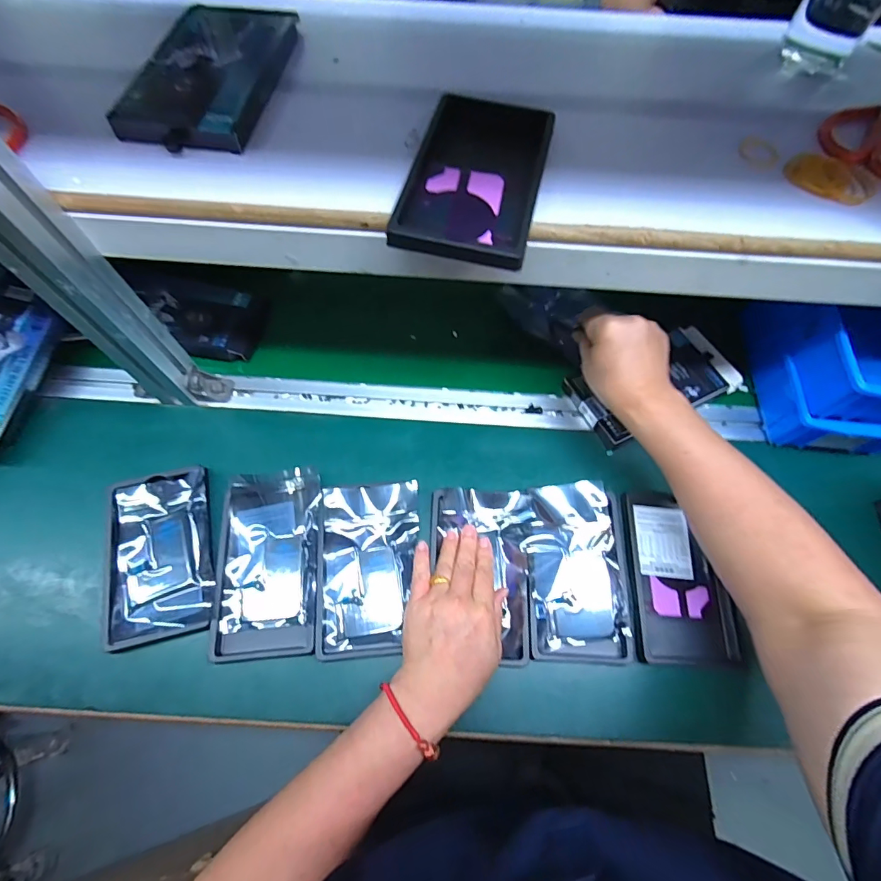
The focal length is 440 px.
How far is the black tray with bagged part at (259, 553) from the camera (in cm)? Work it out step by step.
Edges: (269, 474), (262, 659)
Real span ≈ 17.6 cm
Span in pixels = √((269 − 262)² + (659 − 474)²) = 185 px
Depth = focal length × real span ÷ span in pixels = 440 × 17.6 ÷ 185 = 41.9 cm
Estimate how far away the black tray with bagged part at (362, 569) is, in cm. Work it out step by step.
Edges: (371, 485), (364, 656)
Real span ≈ 16.6 cm
Span in pixels = √((371 − 364)² + (656 − 485)²) = 171 px
Depth = focal length × real span ÷ span in pixels = 440 × 16.6 ÷ 171 = 42.7 cm
